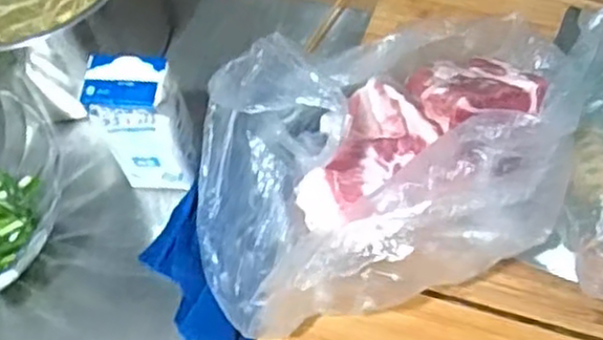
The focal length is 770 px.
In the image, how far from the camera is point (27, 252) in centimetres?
57.1

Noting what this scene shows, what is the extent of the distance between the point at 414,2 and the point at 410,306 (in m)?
0.291

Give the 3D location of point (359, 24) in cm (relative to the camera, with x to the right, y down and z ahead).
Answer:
(5.3, -13.3, 70.6)

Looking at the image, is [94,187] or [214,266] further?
[94,187]

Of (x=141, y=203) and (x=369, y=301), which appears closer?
(x=369, y=301)

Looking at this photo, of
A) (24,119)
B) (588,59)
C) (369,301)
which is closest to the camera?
(369,301)

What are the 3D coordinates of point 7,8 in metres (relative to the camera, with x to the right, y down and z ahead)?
(-0.250, -0.137, 0.667)

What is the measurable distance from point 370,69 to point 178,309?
233 mm

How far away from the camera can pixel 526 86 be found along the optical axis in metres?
0.556

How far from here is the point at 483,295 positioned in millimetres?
553

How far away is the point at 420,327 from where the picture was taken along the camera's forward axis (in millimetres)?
536

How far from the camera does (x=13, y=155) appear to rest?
648mm

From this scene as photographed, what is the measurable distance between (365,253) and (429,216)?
0.151 feet

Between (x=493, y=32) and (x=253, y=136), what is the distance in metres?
0.219

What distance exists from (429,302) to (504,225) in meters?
0.089

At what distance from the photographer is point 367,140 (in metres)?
0.565

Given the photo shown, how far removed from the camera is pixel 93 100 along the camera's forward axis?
53.5 centimetres

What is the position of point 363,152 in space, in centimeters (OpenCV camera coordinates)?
(4.6, -1.3, 56.8)

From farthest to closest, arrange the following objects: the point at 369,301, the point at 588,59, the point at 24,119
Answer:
the point at 24,119 > the point at 588,59 > the point at 369,301

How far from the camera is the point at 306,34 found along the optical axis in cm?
71.2

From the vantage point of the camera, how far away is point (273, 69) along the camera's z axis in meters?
0.535

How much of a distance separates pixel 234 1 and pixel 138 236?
24.3 centimetres

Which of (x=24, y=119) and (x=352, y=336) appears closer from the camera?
(x=352, y=336)
